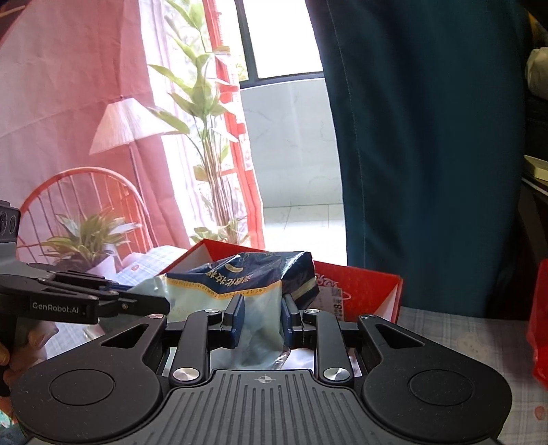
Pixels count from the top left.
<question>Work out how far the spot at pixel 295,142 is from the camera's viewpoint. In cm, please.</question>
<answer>Roughly 185.3 centimeters.</answer>
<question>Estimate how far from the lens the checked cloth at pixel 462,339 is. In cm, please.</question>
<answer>I'd estimate 28.3 centimeters.</answer>
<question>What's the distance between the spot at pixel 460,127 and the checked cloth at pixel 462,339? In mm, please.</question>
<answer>Just about 306 millimeters.</answer>
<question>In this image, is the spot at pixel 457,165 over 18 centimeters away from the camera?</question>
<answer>yes</answer>
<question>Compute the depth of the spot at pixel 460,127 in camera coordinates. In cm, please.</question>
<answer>It's roughly 21.3 centimeters from the lens.</answer>
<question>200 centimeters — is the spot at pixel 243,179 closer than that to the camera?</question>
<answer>yes</answer>
